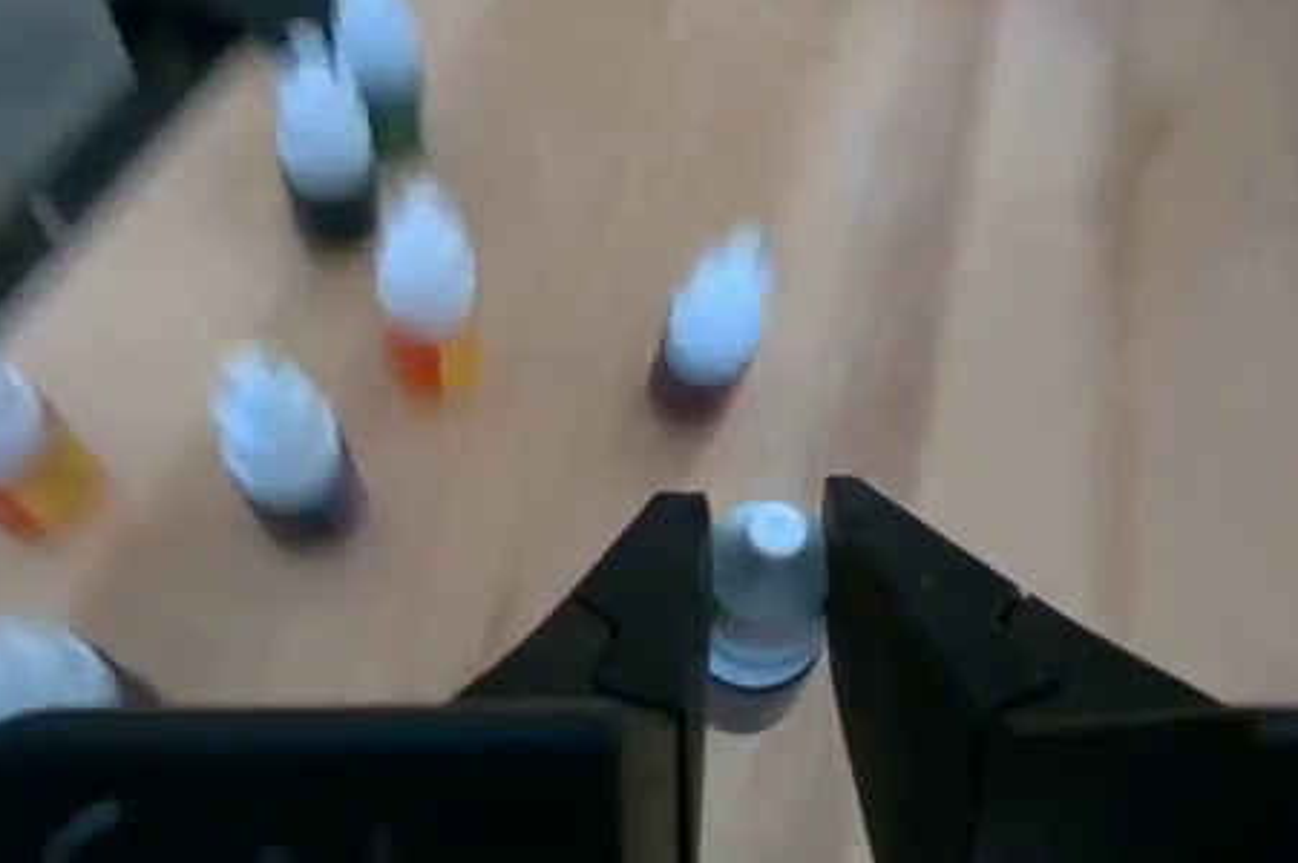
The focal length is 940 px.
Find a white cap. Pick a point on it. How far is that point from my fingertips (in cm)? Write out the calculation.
Where the fingertips would meet: pixel (764, 512), depth ≈ 10.9 cm
White cap: pixel (280, 435), depth ≈ 14.1 cm
Ahead = object depth − fingertip depth = 14.1 − 10.9 = 3.2 cm
Right of the fingertips ≈ -7.0 cm
Down from the fingertips ≈ -0.6 cm
Straight-line distance = √(ahead² + right² + down²) = √(3.2² + (-7.0)² + (-0.6)²) = 7.7 cm
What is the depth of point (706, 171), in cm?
23.8
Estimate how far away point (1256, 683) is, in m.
0.190
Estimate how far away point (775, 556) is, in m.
0.105
